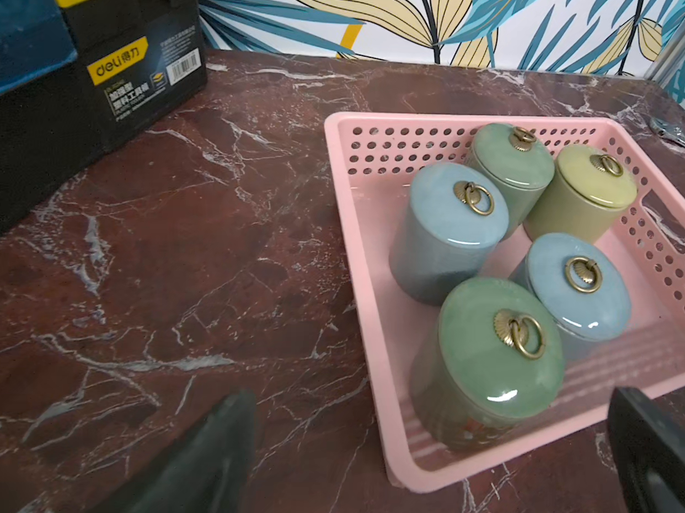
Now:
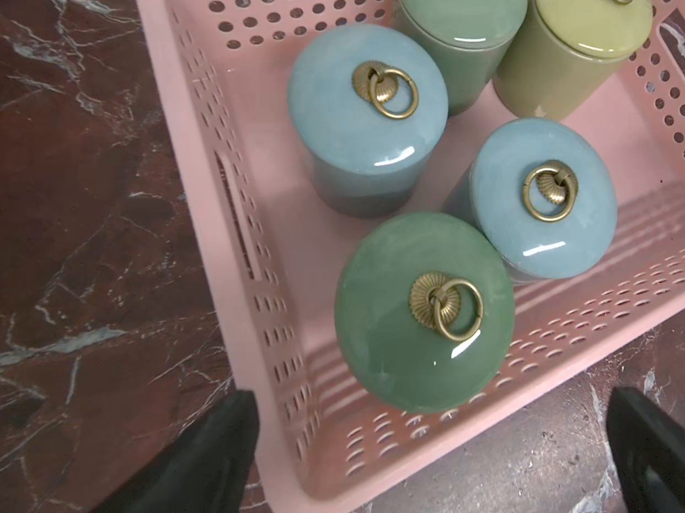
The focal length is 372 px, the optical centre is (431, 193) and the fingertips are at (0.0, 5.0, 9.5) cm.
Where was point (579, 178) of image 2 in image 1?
[601, 270]
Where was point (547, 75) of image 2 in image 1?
[568, 216]
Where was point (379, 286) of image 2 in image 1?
[470, 314]
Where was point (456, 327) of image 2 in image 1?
[528, 348]
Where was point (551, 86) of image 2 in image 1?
[571, 224]
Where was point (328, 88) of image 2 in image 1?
[438, 191]
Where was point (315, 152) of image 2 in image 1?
[426, 229]
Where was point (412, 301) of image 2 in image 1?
[496, 325]
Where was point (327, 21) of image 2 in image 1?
[415, 166]
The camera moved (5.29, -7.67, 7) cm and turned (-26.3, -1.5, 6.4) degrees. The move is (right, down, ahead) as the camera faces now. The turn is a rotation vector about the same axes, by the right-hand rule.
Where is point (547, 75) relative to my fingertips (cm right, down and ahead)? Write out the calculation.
Same point in image 1: (568, 216)
Lens distortion: small, but non-square pixels can throw off triangulation
Depth ≈ 24.8 cm
Right of the camera ≈ 7.7 cm
Down from the camera ≈ -7.4 cm
From the fingertips = (right, down, depth) − fingertips = (7.7, -7.4, 24.8) − (0.0, 5.0, 9.5) = (7.7, -12.4, 15.3) cm
Between the fingers? no
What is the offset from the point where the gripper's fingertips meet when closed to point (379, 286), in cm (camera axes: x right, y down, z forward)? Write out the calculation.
Same point in image 1: (470, 314)
Lens distortion: small
With the camera's turn undone = (470, 314) rotated by (26.3, 1.5, -6.4) degrees = (482, 134)
Shift in y = 134 − 286 = -152 px
Pixels from centre = 134 − 193 = -59 px
Depth = (focal length × move down − pixels from centre × move ahead) ÷ shift = (372 × (-7.67) − (-59) × 7) ÷ (-152) = (-2853.24 − (-413)) ÷ (-152) = -2440.24 ÷ (-152) = 16.1 cm
Right of the camera ≈ -2.2 cm
Down from the camera ≈ 3.8 cm
From the fingertips = (right, down, depth) − fingertips = (-2.2, 3.8, 16.1) − (0.0, 5.0, 9.5) = (-2.2, -1.2, 6.6) cm
Between the fingers? no
